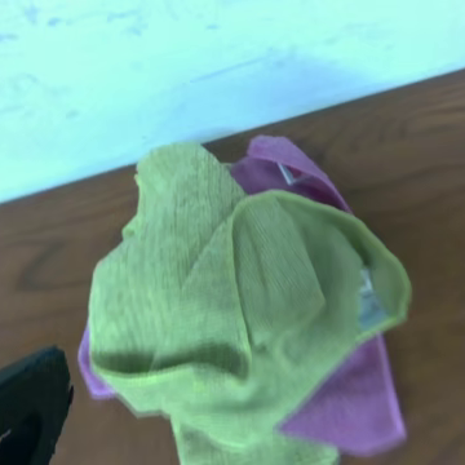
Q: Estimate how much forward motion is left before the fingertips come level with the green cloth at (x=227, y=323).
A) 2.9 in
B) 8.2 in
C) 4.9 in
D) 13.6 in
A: C
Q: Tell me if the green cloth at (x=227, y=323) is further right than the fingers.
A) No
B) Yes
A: A
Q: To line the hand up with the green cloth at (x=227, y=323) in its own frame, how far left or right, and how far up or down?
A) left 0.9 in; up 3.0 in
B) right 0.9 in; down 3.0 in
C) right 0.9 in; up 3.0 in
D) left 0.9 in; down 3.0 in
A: D
